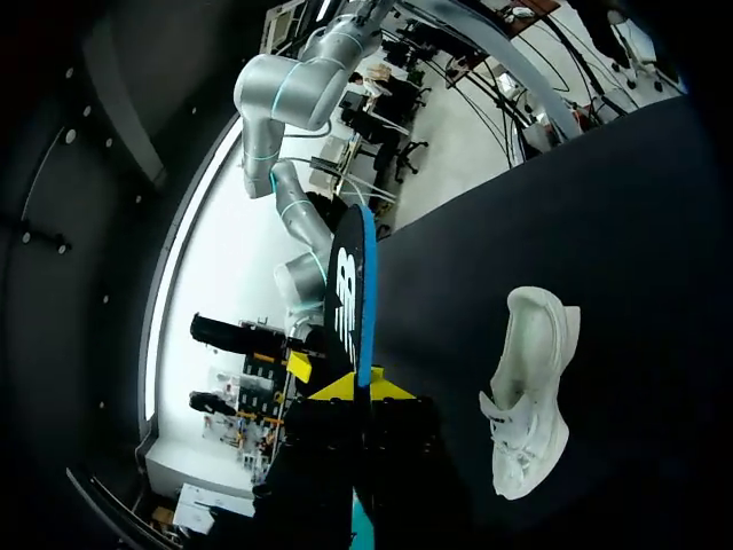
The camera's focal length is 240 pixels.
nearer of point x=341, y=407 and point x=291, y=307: Point x=341, y=407.
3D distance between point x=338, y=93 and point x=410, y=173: 282 cm.
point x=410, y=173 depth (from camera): 286 cm.
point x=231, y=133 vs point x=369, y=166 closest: Point x=231, y=133.
